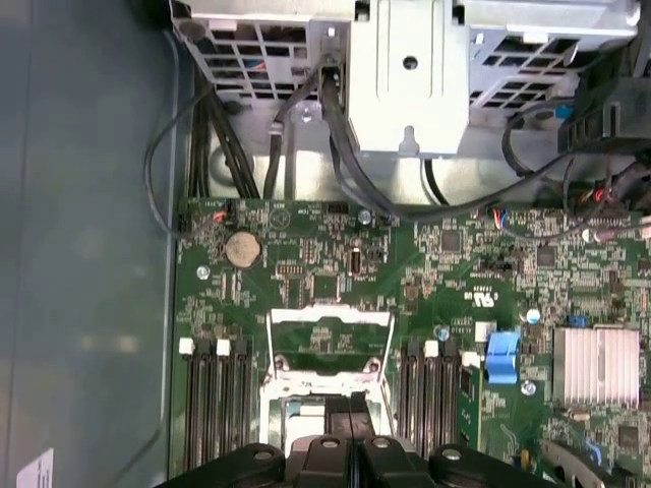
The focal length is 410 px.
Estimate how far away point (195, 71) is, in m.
0.236
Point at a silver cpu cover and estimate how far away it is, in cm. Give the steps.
Pixel: (595, 360)
Edges: (553, 367), (638, 368)
Apparent size = √((638 - 553)² + (368 - 367)²) = 85 px
Physical size ≈ 4.8 cm
Depth = focal length × physical size / apparent size = 410 × 4.8 / 85 = 23.2 cm
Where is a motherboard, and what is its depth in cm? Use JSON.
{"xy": [493, 343], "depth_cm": 23.2}
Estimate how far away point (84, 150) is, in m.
0.150
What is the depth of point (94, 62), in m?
0.154
